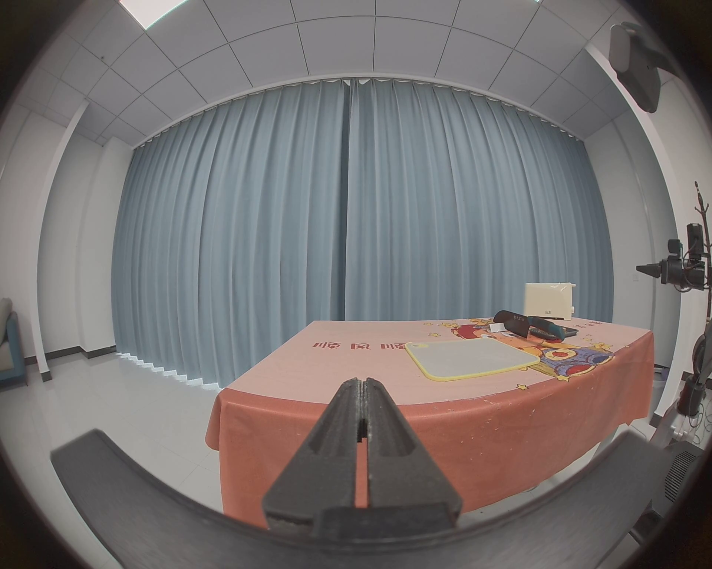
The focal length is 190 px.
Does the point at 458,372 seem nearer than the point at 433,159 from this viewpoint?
Yes

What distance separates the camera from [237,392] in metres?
0.22

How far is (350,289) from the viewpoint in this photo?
1.25 meters

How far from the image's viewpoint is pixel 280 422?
0.19 m

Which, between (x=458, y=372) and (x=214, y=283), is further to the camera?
(x=214, y=283)

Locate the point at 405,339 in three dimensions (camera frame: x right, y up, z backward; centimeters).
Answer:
(13.8, -15.3, -50.5)

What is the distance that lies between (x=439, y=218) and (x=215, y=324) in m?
1.88

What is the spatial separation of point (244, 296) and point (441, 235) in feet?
4.89

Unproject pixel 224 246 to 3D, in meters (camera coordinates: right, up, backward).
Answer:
(-1.016, 0.291, -1.311)

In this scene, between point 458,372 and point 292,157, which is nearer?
point 458,372

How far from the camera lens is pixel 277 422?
0.628ft

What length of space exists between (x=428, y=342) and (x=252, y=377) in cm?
40.0

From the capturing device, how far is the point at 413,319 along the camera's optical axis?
4.152ft

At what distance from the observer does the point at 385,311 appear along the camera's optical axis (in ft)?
4.17

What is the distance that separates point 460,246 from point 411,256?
0.38 metres

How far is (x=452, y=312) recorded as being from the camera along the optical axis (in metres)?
1.26

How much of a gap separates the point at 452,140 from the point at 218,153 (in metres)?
2.04

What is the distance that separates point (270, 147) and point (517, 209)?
2069mm

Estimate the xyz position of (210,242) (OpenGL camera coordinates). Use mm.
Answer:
(-1164, 337, -1310)

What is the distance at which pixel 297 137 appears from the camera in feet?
4.23

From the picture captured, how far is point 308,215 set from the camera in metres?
1.25
